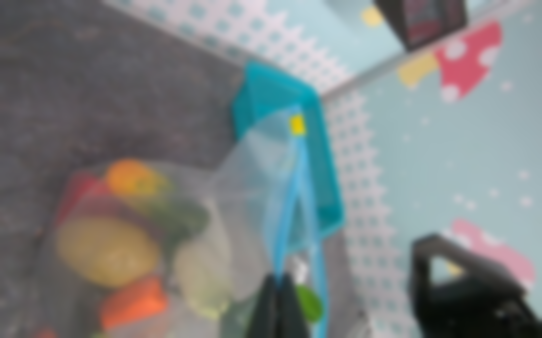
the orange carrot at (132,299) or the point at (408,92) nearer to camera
orange carrot at (132,299)

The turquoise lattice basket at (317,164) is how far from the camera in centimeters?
59.0

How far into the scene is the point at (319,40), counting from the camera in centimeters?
57.3

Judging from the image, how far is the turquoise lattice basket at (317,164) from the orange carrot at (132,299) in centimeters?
47.3

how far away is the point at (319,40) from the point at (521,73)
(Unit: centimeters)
48.2

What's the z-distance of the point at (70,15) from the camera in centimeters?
32.2

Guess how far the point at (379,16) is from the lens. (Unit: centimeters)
52.6

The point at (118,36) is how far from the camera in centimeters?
36.3

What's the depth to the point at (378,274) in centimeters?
71.1

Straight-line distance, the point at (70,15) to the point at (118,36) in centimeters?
5.9

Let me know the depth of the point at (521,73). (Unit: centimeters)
49.4

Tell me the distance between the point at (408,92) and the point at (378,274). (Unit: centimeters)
55.4

